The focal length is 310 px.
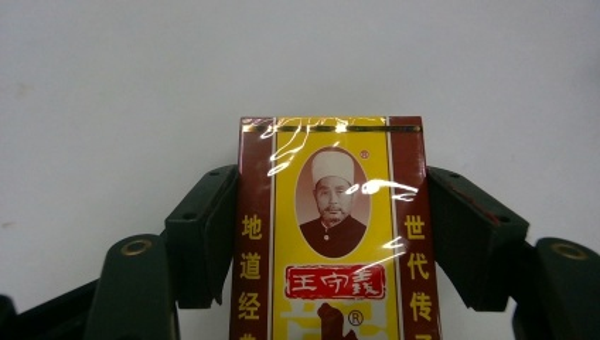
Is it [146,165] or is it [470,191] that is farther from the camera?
[146,165]

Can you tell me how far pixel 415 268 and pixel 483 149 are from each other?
79 mm

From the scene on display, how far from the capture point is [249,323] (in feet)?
0.25

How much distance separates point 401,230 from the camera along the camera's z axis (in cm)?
8.4

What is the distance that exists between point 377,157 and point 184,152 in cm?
8.8

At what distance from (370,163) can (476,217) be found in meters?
0.03

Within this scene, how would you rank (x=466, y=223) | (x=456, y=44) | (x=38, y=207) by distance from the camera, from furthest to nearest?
(x=456, y=44) > (x=38, y=207) > (x=466, y=223)

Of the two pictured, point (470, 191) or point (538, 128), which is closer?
point (470, 191)

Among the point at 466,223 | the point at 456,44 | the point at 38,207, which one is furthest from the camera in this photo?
the point at 456,44

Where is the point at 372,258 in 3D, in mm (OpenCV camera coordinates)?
(19, 23, 81)

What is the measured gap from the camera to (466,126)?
0.447 feet

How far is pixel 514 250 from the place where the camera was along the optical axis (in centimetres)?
6.5

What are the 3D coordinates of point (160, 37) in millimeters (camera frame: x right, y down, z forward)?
(-73, -70, 160)

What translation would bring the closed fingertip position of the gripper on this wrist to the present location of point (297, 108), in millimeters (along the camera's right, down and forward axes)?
(-11, -36, 29)

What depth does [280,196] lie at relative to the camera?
0.09m

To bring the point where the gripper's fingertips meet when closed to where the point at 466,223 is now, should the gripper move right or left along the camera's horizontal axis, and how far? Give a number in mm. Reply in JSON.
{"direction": "right", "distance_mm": 30}

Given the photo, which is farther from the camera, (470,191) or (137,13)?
(137,13)

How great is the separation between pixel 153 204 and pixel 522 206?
15.2 cm

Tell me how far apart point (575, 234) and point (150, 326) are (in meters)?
0.15

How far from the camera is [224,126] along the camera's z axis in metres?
0.14

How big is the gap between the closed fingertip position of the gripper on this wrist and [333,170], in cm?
2.7

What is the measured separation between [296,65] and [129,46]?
3.48 inches

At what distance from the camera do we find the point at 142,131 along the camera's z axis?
0.463 ft

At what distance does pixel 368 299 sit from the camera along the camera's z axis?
0.256ft

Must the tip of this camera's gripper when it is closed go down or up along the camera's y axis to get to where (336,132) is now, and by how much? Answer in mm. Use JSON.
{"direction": "up", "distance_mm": 18}

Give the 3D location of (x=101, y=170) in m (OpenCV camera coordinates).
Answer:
(-0.088, 0.000, 0.135)

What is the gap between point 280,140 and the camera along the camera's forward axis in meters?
0.09
